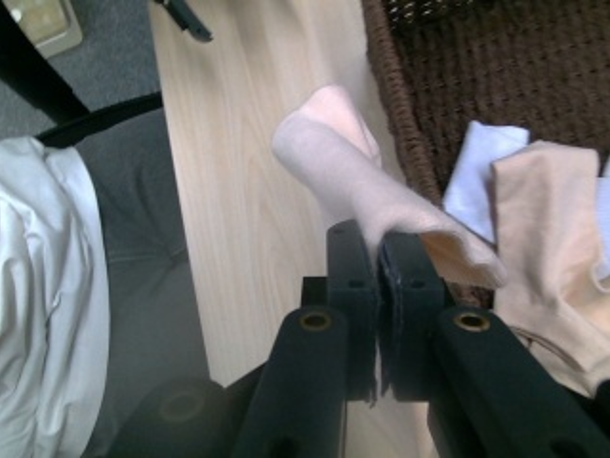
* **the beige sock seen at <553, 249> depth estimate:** 26.3 centimeters
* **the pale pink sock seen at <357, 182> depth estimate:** 12.8 centimeters
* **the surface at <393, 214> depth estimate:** 10.9 centimeters
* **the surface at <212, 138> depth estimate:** 37.3 centimeters
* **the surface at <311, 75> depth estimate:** 36.5 centimeters
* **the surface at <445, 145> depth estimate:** 32.2 centimeters
